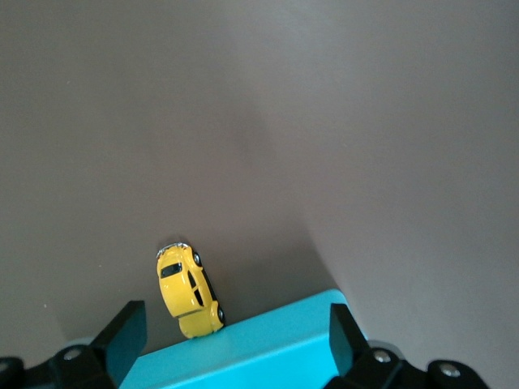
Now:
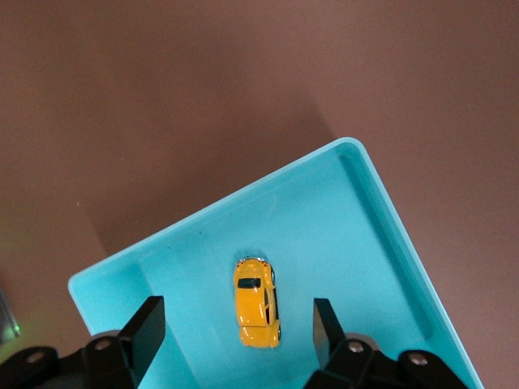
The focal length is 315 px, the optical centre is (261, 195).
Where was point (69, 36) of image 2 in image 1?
[47, 129]
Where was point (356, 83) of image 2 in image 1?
[354, 223]
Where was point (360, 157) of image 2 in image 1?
hidden
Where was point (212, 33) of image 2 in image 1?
[209, 152]
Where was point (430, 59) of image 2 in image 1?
[425, 211]
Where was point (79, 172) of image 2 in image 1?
[50, 272]
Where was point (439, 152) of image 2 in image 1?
[427, 298]
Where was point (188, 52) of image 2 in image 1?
[182, 167]
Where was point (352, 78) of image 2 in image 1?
[350, 218]
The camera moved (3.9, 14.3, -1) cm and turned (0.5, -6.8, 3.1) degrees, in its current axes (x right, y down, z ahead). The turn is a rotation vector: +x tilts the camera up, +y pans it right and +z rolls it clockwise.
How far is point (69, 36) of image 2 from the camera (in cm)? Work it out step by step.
Same point in image 1: (47, 129)
Lens distortion: small
Corrected for the turn = (47, 129) rotated by (-0.5, 6.8, -3.1) degrees = (95, 146)
Disparity in y = 146 − 36 = 110 px
Pixels from centre = 146 − 195 = -49 px
Depth = (focal length × move down − pixels from centre × move ahead) ÷ disparity = (315 × 14.3 − (-49) × (-1)) ÷ 110 = (4504.5 − 49) ÷ 110 = 4455.5 ÷ 110 = 40.5 cm
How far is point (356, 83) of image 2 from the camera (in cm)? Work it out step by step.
Same point in image 1: (354, 223)
Lens distortion: small
Corrected for the turn = (354, 223) rotated by (-0.5, 6.8, -3.1) degrees = (398, 221)
Disparity in y = 221 − 83 = 138 px
Pixels from centre = 221 − 195 = 26 px
Depth = (focal length × move down − pixels from centre × move ahead) ÷ disparity = (315 × 14.3 − 26 × (-1)) ÷ 138 = (4504.5 − (-26)) ÷ 138 = 4530.5 ÷ 138 = 32.8 cm
